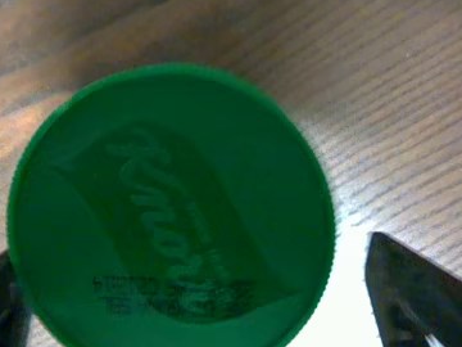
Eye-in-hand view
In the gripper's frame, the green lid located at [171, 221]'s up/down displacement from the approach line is 0.9 in up.
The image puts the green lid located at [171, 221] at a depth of 3.1 in.
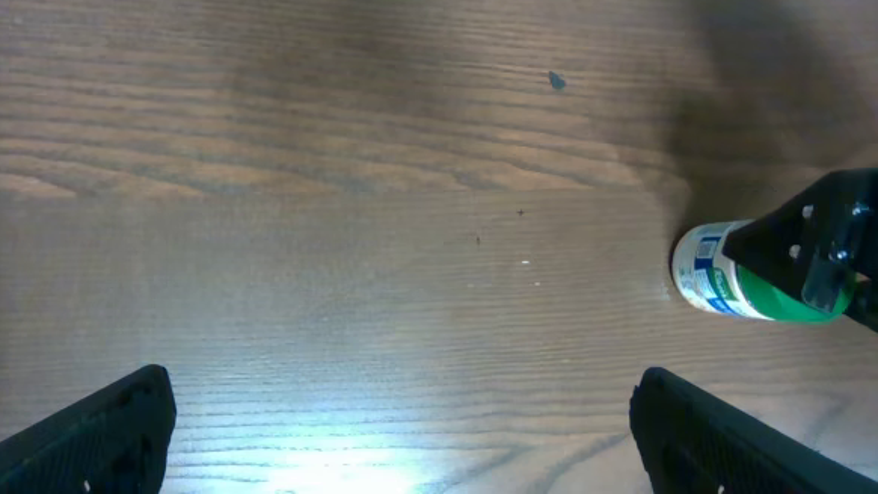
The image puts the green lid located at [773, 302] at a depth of 11.0 in.
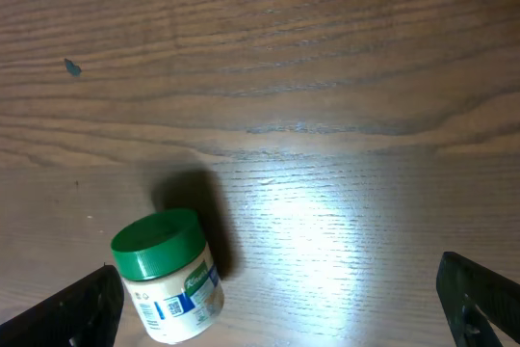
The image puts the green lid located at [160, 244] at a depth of 8.2 in.
